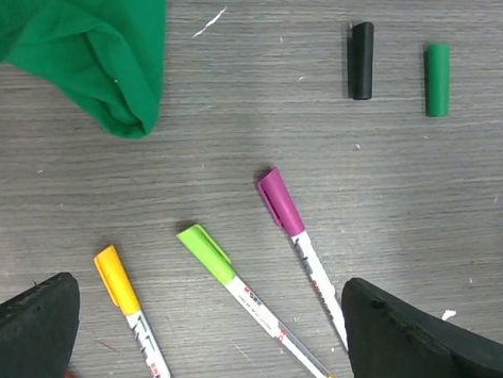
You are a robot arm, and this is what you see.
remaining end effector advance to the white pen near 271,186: 11cm.
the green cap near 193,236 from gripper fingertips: 12cm.
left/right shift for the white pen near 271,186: Right by 3cm.
